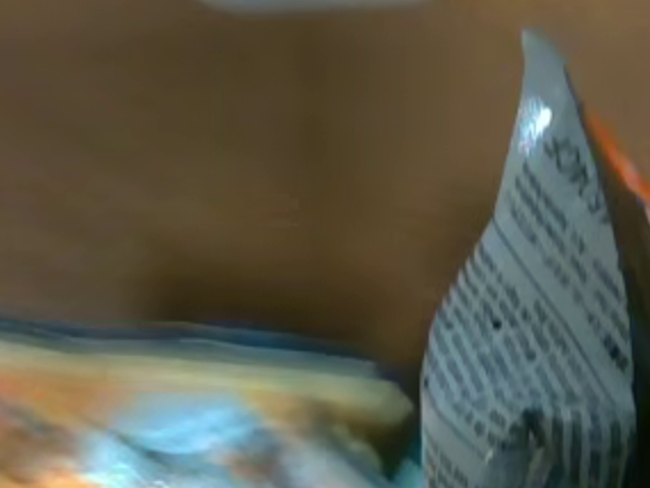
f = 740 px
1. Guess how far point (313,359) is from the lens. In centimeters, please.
Roughly 22.7 cm
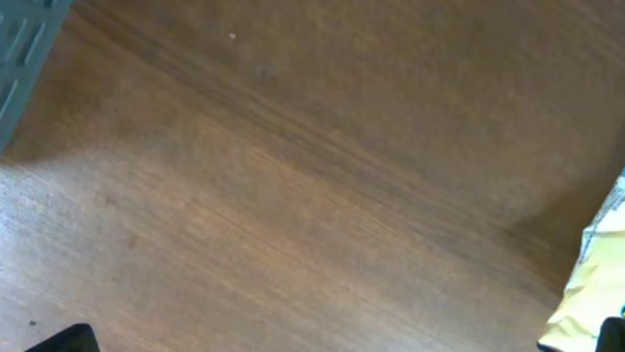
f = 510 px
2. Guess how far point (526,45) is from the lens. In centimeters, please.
Roughly 33.1 cm
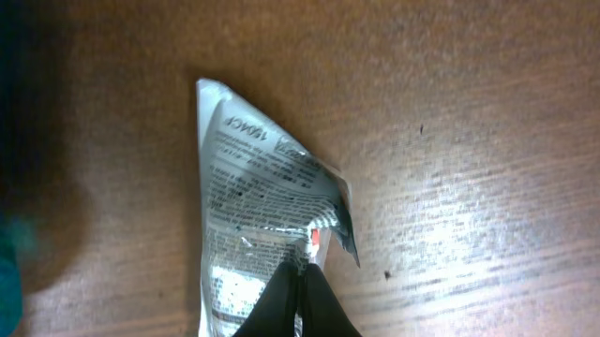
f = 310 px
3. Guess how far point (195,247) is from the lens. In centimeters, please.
Roughly 12.3 cm
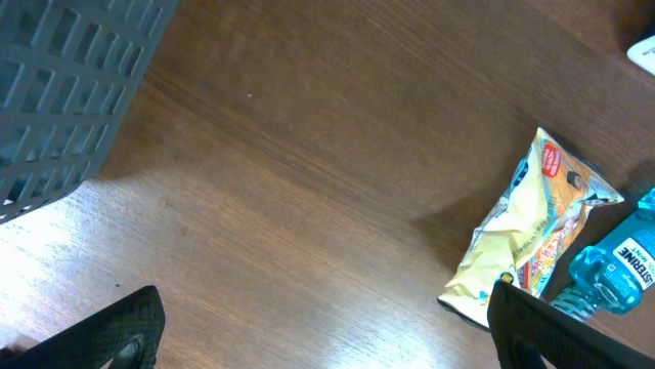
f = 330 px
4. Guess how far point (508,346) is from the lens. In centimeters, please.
Roughly 8.6 cm
